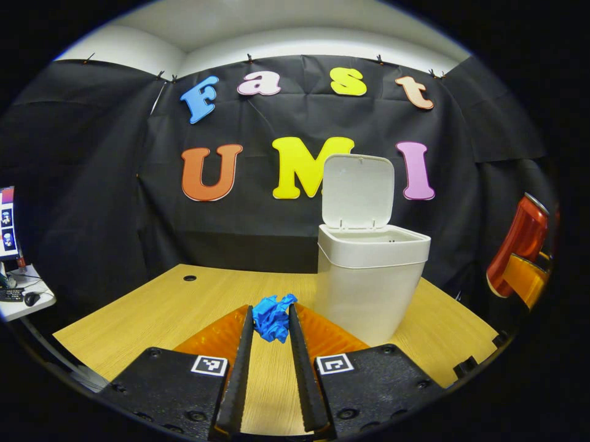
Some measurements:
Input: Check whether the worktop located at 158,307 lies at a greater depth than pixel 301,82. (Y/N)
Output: N
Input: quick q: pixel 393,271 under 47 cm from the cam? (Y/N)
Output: Y
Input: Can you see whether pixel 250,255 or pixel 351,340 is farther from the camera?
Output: pixel 250,255
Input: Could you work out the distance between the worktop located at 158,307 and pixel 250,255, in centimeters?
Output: roughly 42.3 cm
